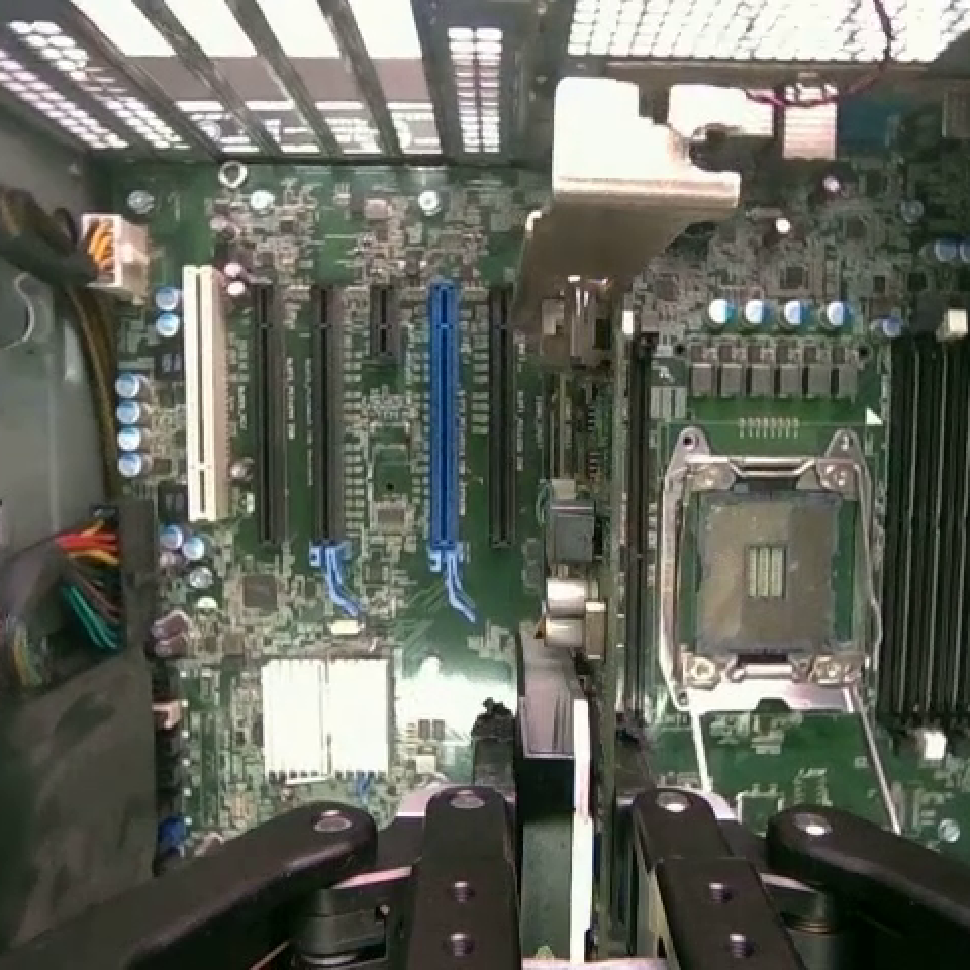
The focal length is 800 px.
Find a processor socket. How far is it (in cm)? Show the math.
Pixel: (762, 568)
Endpoints: (765, 457), (765, 700)
Span in the image = 700 − 457 = 243 px
Real span ≈ 8.6 cm
Distance from the camera = focal length × real span / span in the image = 800 × 8.6 / 243 = 28.3 cm
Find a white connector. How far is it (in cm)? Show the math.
Pixel: (201, 415)
Endpoints: (203, 265), (209, 519)
Span in the image = √((209 − 203)² + (519 − 265)²) = 254 px
Real span ≈ 8.5 cm
Distance from the camera = focal length × real span / span in the image = 800 × 8.5 / 254 = 26.8 cm
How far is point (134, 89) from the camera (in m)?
0.217
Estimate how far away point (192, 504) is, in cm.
26.9
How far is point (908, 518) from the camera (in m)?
0.286
